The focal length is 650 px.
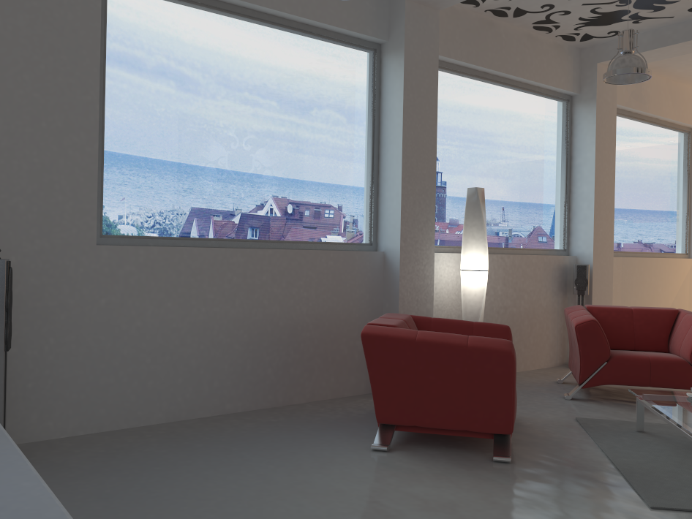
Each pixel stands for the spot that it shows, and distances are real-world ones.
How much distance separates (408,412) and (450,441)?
1.30 ft

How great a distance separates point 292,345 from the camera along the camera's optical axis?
16.4ft

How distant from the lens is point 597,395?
18.5ft

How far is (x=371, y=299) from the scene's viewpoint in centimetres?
548

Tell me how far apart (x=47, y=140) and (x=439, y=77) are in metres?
3.59

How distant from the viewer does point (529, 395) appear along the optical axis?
5541mm

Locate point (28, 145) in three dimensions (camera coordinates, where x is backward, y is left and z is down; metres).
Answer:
(-3.86, 1.90, -0.69)

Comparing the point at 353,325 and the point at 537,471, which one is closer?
the point at 537,471

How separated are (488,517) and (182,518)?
137cm

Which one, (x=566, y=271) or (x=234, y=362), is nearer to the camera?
(x=234, y=362)

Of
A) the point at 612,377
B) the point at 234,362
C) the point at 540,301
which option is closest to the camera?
the point at 234,362

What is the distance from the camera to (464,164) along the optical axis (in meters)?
6.31

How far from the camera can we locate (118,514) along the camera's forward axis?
289 centimetres

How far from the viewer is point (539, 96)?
275 inches

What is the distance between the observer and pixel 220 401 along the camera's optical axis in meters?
4.66

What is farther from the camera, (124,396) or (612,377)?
(612,377)

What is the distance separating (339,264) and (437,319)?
94 centimetres

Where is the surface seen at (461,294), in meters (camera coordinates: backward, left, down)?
(-5.66, -1.01, 0.30)

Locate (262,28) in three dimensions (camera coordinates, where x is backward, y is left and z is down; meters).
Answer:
(-4.94, 0.64, -1.77)

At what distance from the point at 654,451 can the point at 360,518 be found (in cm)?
212

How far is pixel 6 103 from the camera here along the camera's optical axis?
12.4 feet

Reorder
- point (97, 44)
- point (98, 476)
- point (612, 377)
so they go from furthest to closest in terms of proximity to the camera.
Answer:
point (612, 377), point (97, 44), point (98, 476)

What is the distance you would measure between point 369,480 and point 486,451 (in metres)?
0.91
